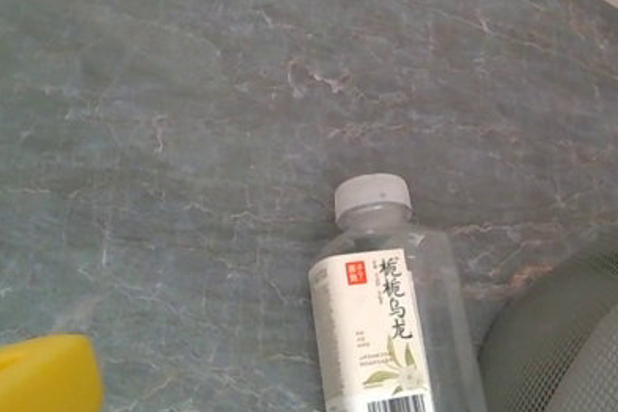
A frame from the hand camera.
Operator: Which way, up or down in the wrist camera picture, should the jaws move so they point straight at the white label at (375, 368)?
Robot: Down.
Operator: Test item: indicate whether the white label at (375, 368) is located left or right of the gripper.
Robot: Left.
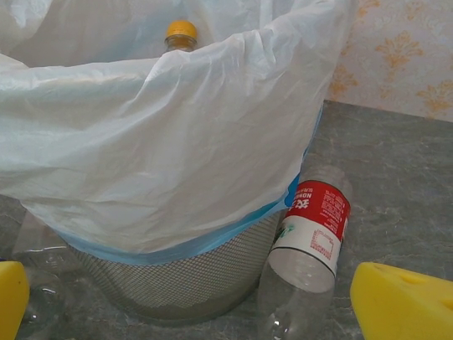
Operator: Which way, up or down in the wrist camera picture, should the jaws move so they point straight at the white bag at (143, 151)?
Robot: Up.
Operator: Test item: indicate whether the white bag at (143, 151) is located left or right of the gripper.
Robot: Left.
